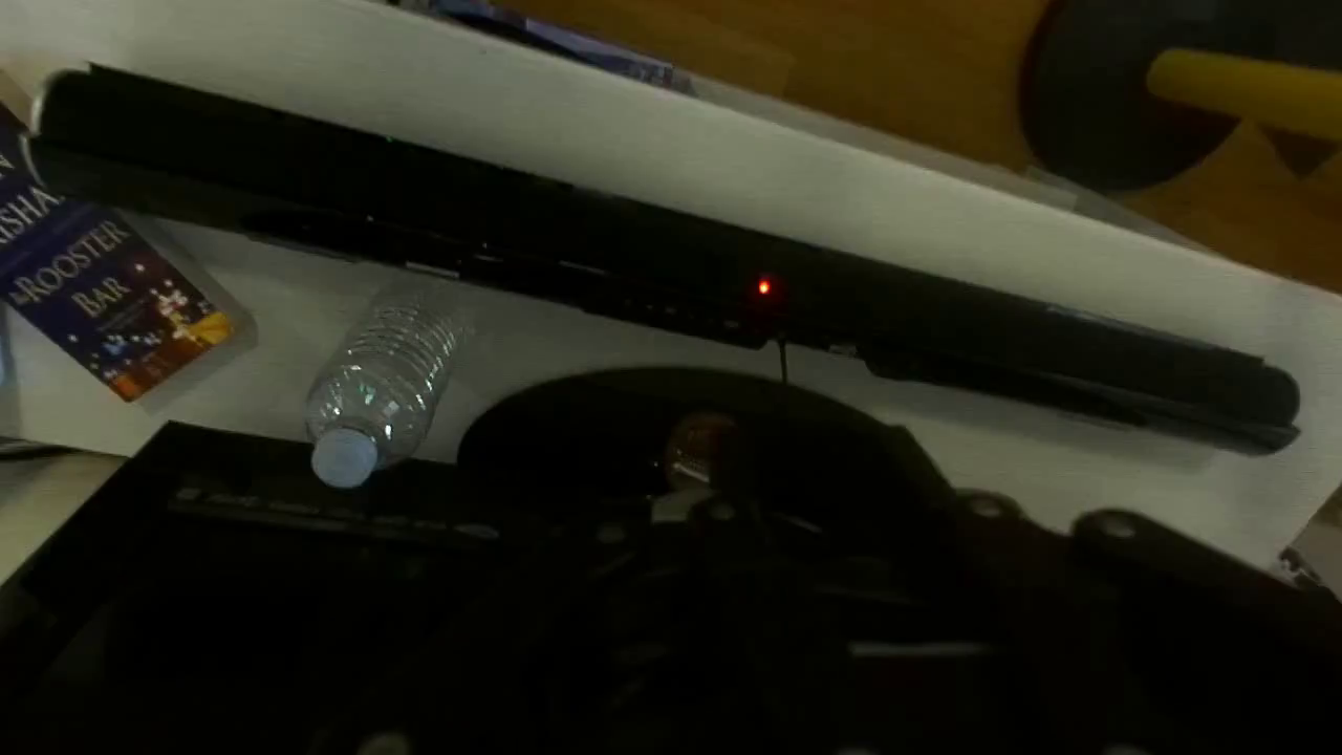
- Ignore everything else; how wide is the long glossy black soundbar? Tell me briefly.
- The long glossy black soundbar is roughly 7.2 cm across.
- Estimate the physical length of the long glossy black soundbar from the picture. Tell me briefly.
- From one end to the other, the long glossy black soundbar is roughly 84.4 cm.
